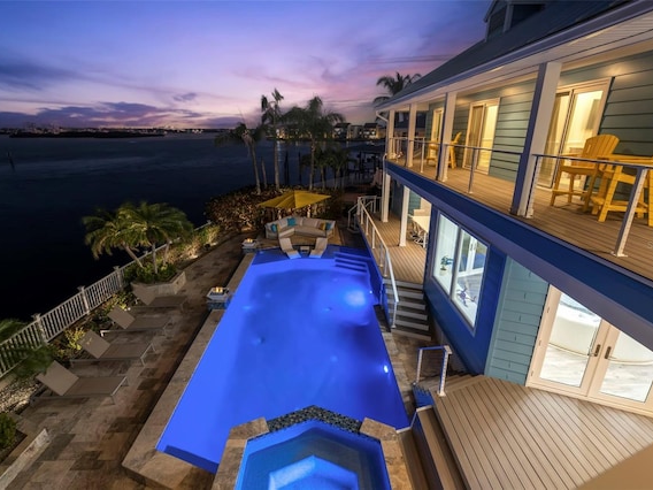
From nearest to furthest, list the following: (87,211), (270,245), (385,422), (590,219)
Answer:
1. (590,219)
2. (385,422)
3. (270,245)
4. (87,211)

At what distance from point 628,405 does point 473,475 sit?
3.16 meters

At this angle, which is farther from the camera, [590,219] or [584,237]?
[590,219]

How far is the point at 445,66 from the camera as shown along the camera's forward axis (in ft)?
36.4

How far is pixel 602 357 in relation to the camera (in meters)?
5.30

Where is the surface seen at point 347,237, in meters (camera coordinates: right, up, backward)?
(1.13, 0.41, -16.32)

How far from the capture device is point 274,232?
16291 mm

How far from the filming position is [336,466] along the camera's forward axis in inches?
216

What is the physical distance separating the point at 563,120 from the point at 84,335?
1321 cm

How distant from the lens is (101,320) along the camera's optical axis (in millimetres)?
9288

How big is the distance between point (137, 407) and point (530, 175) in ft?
28.9

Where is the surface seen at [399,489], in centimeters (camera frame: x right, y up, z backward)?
(111, -374, -469)

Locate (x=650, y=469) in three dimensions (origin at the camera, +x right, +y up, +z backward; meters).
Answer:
(1.79, -1.24, -1.72)

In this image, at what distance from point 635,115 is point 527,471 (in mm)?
6071

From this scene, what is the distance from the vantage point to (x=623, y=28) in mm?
3329

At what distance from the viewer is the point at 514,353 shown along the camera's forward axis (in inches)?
236

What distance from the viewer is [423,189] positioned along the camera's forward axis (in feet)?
29.8

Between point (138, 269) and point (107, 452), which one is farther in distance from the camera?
point (138, 269)

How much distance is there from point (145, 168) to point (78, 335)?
82.5 m

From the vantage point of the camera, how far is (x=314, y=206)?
754 inches

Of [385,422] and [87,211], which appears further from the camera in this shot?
[87,211]

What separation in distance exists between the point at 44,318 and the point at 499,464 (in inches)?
425

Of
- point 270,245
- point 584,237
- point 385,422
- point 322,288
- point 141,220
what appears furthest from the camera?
point 270,245
